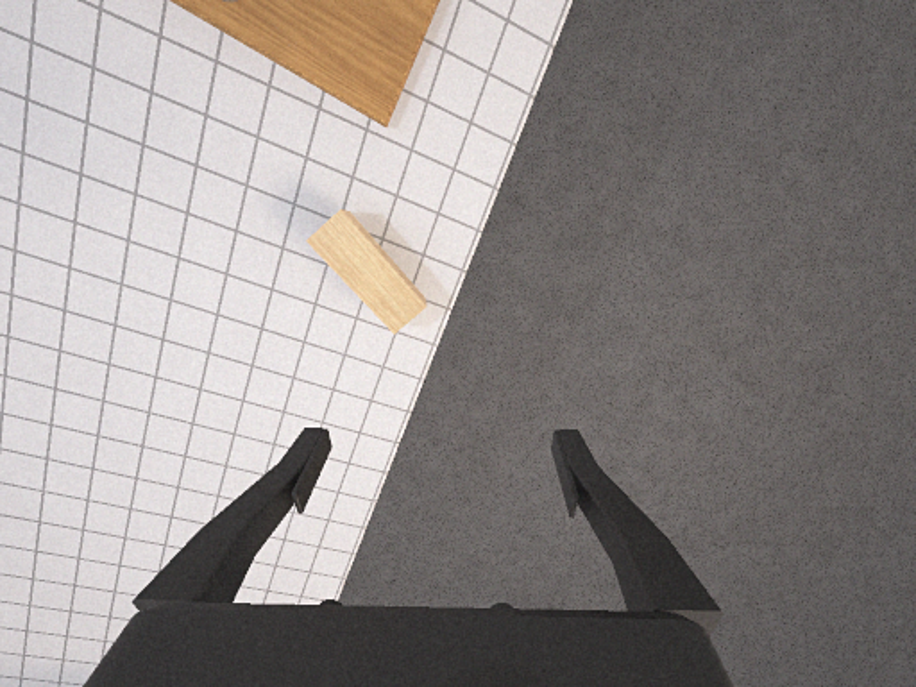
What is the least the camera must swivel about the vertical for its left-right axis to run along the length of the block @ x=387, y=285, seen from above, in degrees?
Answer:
51
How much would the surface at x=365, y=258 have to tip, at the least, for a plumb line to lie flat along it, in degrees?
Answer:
89
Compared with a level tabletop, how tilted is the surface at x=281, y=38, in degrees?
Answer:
0
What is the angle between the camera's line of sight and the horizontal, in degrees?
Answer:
72
